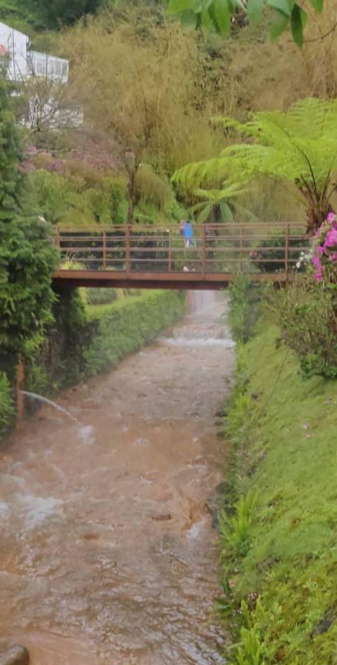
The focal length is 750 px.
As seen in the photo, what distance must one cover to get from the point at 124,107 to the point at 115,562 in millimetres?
19887

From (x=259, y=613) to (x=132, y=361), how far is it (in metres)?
14.5

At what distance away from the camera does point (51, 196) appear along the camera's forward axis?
72.4 feet

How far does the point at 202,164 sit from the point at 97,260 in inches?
141

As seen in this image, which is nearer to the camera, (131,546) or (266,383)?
(131,546)

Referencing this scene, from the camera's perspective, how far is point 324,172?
40.6 ft

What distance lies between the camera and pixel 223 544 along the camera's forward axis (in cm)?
756

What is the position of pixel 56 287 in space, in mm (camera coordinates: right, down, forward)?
(-2337, -919, 15644)

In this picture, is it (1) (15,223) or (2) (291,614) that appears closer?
(2) (291,614)

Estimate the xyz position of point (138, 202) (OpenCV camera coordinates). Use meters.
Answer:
(-1.01, -4.33, 25.46)

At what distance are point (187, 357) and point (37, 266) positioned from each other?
871 centimetres

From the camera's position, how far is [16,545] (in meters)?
8.22

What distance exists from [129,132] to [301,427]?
19.2 meters

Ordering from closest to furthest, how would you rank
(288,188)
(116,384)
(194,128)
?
(116,384) < (288,188) < (194,128)

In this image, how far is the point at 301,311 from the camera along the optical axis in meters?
9.07

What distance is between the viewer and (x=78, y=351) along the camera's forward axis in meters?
16.4

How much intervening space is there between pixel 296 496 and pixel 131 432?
6.89m

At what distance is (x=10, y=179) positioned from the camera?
12376 mm

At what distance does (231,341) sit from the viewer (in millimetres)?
22690

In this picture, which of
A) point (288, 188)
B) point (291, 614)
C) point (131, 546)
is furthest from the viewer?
point (288, 188)

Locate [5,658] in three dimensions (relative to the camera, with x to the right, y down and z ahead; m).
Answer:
(-1.27, 2.54, 5.73)

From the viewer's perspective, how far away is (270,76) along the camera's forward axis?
2380 centimetres

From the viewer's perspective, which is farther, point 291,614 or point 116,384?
point 116,384
